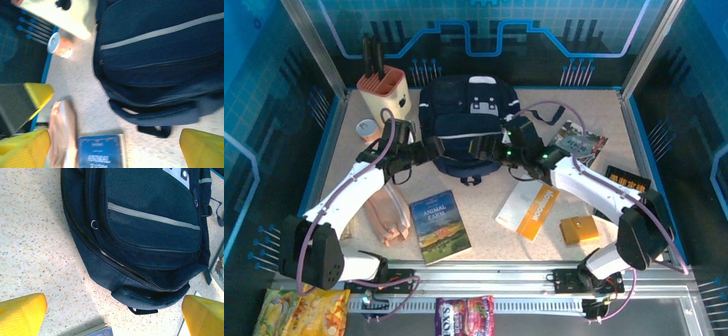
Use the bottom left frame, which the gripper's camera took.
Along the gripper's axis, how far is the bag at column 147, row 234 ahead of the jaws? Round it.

14 cm.

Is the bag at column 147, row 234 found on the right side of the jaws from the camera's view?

Yes.

